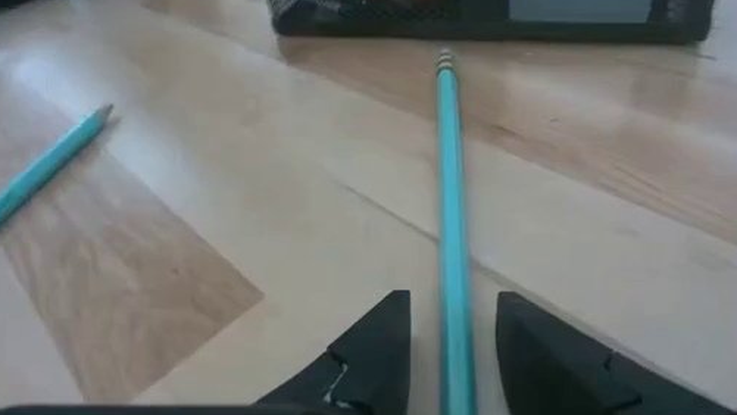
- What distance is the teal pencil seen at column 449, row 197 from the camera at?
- 118 millimetres
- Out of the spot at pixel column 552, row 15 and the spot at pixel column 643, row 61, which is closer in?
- The spot at pixel column 643, row 61
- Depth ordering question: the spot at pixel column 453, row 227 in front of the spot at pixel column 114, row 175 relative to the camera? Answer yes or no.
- Yes
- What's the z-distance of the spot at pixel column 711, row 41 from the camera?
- 158 millimetres
